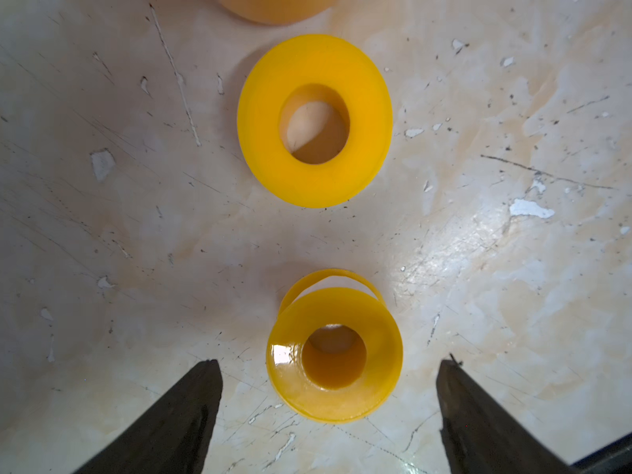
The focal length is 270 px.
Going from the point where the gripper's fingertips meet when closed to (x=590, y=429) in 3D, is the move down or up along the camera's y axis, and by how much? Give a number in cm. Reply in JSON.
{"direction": "down", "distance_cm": 4.8}

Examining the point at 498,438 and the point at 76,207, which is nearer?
the point at 498,438

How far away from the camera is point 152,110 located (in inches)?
4.73

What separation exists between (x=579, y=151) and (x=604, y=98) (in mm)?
23

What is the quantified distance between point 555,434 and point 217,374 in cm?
17.8

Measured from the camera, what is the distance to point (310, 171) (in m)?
0.10

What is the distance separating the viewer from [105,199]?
12.7 centimetres

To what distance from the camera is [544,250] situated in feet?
0.41

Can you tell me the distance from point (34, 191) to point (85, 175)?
0.03m

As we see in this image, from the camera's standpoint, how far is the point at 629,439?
14.0 centimetres

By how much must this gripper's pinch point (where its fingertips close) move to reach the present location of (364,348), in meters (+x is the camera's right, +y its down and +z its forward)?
(0.018, -0.004, 0.017)

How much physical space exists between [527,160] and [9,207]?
0.24 metres

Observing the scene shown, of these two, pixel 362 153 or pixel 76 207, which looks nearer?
pixel 362 153

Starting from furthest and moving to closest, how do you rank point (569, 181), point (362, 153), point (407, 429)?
point (407, 429) > point (569, 181) > point (362, 153)

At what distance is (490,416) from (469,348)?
0.246ft

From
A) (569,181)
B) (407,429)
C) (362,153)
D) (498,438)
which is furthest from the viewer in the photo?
(407,429)

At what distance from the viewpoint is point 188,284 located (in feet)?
0.44

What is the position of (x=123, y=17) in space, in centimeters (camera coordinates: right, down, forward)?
(-8.3, -8.9, 11.4)

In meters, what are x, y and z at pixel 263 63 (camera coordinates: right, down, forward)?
(-0.019, -0.059, 0.094)

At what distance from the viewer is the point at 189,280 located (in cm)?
13.3

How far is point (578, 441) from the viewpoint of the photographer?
14.2cm

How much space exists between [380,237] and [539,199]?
2.97 inches

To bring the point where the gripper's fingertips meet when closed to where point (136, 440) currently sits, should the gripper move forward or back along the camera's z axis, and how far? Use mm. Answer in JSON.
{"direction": "back", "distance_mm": 33}

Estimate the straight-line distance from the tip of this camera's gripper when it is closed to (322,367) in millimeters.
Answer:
23

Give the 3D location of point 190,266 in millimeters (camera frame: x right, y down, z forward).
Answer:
(-61, 13, 132)

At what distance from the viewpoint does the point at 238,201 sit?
0.13m
